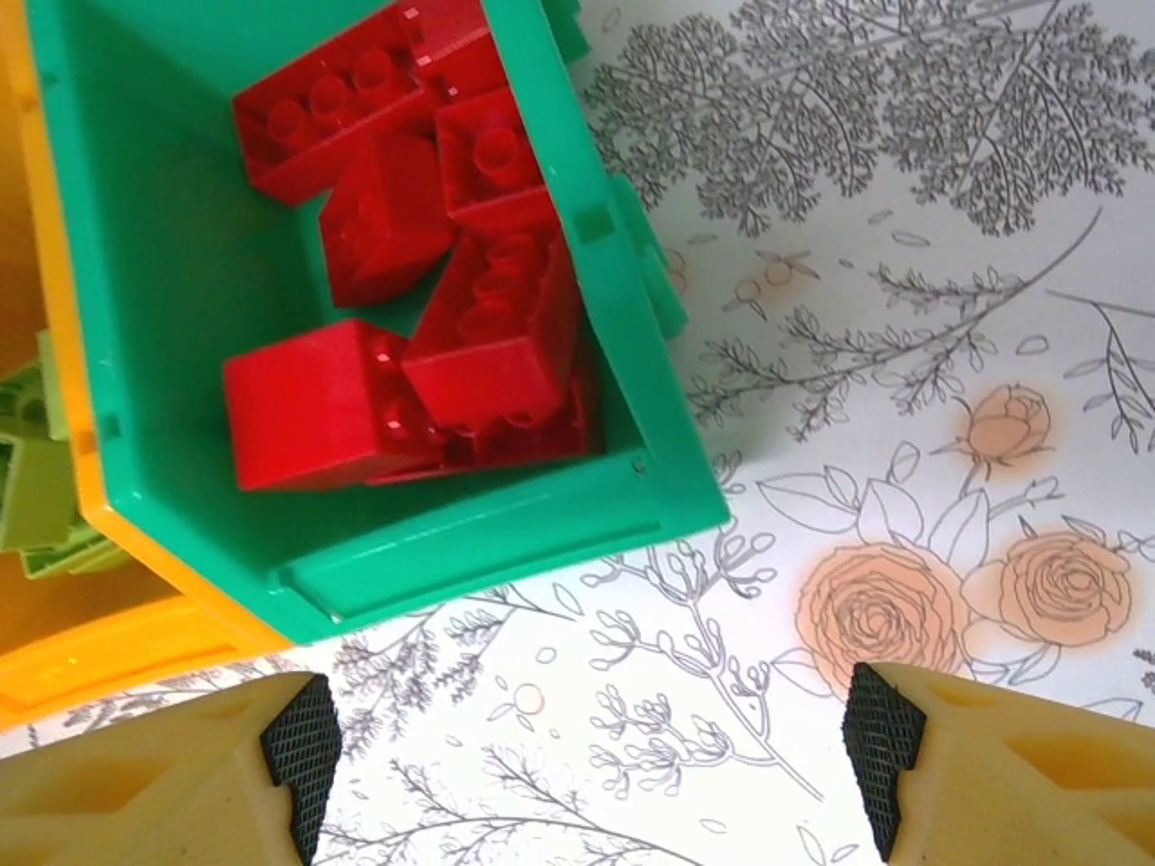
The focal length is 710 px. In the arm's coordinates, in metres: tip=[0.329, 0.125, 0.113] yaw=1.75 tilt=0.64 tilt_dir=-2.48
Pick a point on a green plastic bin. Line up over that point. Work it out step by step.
Green plastic bin: at (199, 271)
Spot straight below the gripper: (711, 608)
Offset right in the image ≈ -0.122 m
Offset up in the image ≈ 0.091 m
Image right, in the arm's axes = (cos(yaw), sin(yaw)) = (cos(1.75), sin(1.75)) = (-0.178, 0.984)
Image up, in the arm's axes = (-sin(yaw), cos(yaw)) = (-0.984, -0.178)
Move = offset right × image right + offset up × image up = -0.122 × (-0.178, 0.984) + 0.091 × (-0.984, -0.178) = (-0.068, -0.136) m
New position = tip + move = (0.329, 0.125) + (-0.068, -0.136) = (0.261, -0.011) m
Length of the move = √((-0.068)² + (-0.136)²) = 0.152 m
Lined up to begin with (within 0.02 m)? 0.152 ≥ 0.02, so no
